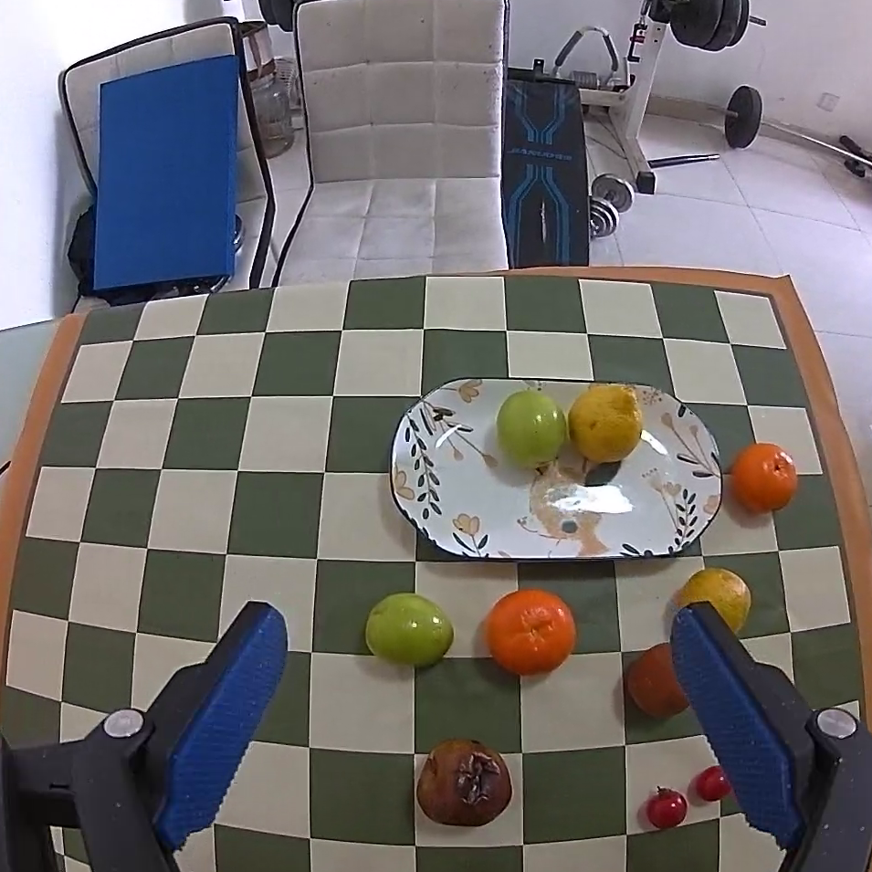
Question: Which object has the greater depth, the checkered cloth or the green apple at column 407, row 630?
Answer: The checkered cloth

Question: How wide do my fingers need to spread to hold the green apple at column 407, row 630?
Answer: 6.0 centimetres

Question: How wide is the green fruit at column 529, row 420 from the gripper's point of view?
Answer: 5.3 centimetres

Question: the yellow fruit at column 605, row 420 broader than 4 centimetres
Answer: Yes

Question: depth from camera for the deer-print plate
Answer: 44.1 centimetres

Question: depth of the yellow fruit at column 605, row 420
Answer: 41.7 centimetres

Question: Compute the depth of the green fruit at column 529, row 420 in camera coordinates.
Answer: 42.2 centimetres

